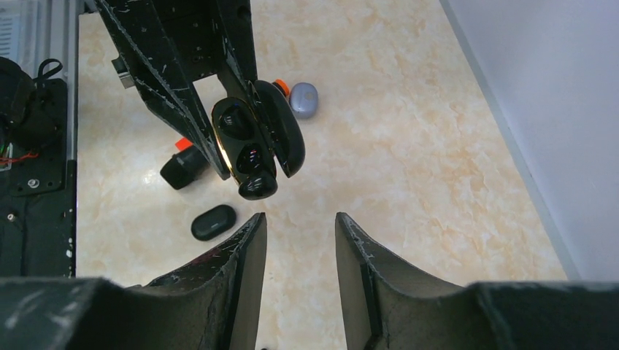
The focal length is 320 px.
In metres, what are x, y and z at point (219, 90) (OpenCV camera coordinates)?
(-0.156, -0.149, 0.544)

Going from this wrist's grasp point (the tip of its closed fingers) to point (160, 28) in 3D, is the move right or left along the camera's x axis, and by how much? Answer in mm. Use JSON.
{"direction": "left", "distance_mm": 67}

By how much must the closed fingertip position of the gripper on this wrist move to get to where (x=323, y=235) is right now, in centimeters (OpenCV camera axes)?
(2.5, 6.8, 32.5)

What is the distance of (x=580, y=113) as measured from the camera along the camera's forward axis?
0.450 metres

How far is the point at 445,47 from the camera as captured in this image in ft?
2.009

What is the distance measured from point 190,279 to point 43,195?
53.5 centimetres

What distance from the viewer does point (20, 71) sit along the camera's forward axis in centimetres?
39.8

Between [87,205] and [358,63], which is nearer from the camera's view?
[87,205]

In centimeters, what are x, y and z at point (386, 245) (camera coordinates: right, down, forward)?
(11.6, 10.3, 47.6)

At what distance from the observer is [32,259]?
0.432m

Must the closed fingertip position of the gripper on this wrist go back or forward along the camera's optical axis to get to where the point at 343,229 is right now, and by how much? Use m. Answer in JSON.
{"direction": "back", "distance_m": 0.029}

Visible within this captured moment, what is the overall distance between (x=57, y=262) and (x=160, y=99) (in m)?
0.391

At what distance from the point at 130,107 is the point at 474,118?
1.952 ft

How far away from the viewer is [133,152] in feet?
1.633

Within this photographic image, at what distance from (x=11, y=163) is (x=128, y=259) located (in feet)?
0.785

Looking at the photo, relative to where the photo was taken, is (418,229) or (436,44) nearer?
(418,229)

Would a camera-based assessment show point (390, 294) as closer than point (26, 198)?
Yes

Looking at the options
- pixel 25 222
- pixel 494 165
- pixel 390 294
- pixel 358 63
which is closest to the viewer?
pixel 390 294

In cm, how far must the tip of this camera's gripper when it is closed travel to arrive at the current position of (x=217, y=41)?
11.8

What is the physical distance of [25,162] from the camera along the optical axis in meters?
0.470

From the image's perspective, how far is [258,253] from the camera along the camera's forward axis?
114 millimetres

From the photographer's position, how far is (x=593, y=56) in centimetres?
42.1

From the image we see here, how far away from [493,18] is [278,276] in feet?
1.906

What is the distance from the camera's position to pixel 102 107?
520 millimetres

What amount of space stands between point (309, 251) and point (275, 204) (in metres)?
0.088

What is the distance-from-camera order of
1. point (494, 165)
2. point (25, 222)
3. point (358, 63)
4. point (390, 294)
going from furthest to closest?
1. point (358, 63)
2. point (494, 165)
3. point (25, 222)
4. point (390, 294)

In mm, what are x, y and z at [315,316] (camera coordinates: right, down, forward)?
(8, 194, 437)
